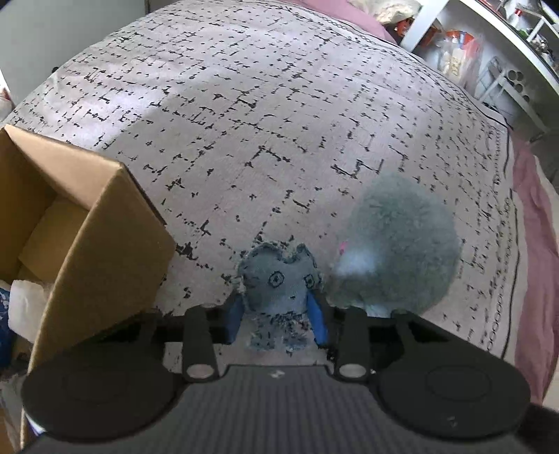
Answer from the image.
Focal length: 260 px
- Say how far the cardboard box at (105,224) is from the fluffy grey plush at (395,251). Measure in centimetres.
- 13.0 cm
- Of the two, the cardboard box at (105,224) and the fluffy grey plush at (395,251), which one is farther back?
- the fluffy grey plush
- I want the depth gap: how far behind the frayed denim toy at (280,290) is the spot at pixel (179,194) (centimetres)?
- 4.5 cm
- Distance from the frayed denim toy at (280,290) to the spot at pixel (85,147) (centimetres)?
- 23.6 cm
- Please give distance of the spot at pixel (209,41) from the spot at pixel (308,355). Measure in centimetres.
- 40.9 cm
